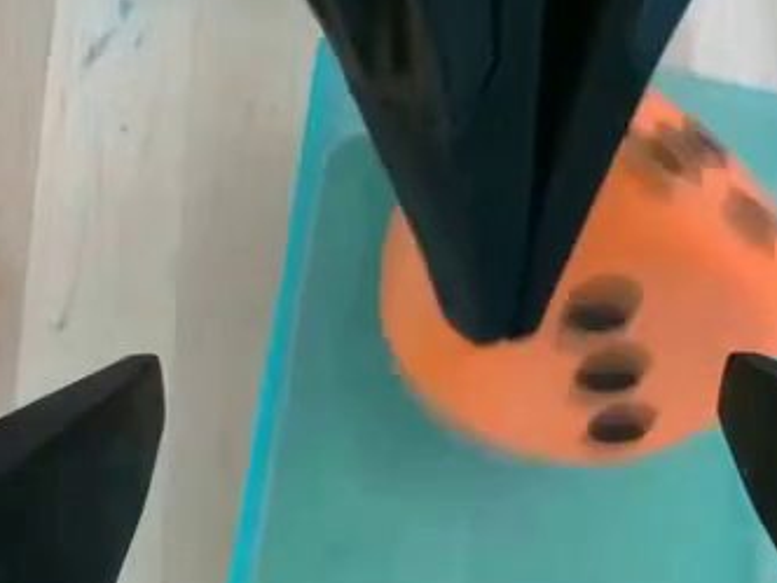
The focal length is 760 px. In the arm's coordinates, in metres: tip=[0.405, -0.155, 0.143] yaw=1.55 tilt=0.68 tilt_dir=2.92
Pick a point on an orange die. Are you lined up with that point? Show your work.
Orange die: at (609, 338)
Where the gripper would land if lowered vertically: (333, 444)
Offset right in the picture ≈ 0.051 m
Offset up in the picture ≈ 0.017 m
Picture right, in the arm's axes = (cos(yaw), sin(yaw)) = (cos(1.55), sin(1.55)) = (0.021, 1.000)
Picture up, in the arm's axes = (-sin(yaw), cos(yaw)) = (-1.000, 0.021)
Move = offset right × picture right + offset up × picture up = 0.051 × (0.021, 1.000) + 0.017 × (-1.000, 0.021) = (-0.016, 0.051) m
New position = tip + move = (0.405, -0.155) + (-0.016, 0.051) = (0.389, -0.104) m
Distance to move = √((-0.016)² + 0.051²) = 0.053 m
Lined up (within 0.02 m)? 0.053 ≥ 0.02, so no
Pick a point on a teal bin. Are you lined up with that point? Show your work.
Teal bin: at (293, 511)
Where the gripper would land if lowered vertically: (333, 444)
Offset right in the picture ≈ -0.012 m
Offset up in the picture ≈ -0.020 m
Picture right, in the arm's axes = (cos(yaw), sin(yaw)) = (cos(1.55), sin(1.55)) = (0.021, 1.000)
Picture up, in the arm's axes = (-sin(yaw), cos(yaw)) = (-1.000, 0.021)
Move = offset right × picture right + offset up × picture up = -0.012 × (0.021, 1.000) + (-0.020) × (-1.000, 0.021) = (0.020, -0.012) m
New position = tip + move = (0.405, -0.155) + (0.020, -0.012) = (0.425, -0.167) m
Distance to move = √(0.020² + (-0.012)²) = 0.023 m
Lined up (within 0.02 m)? 0.023 ≥ 0.02, so no
